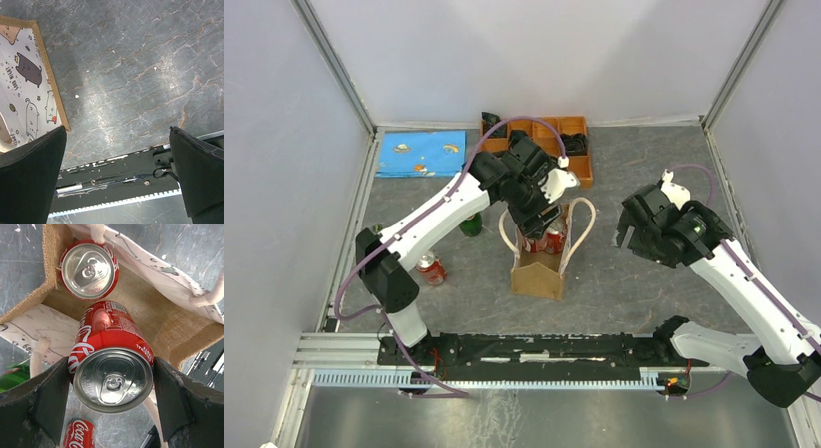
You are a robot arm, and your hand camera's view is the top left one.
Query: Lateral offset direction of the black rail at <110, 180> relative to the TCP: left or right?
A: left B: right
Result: A
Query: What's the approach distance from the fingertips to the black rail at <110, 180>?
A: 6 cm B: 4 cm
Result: A
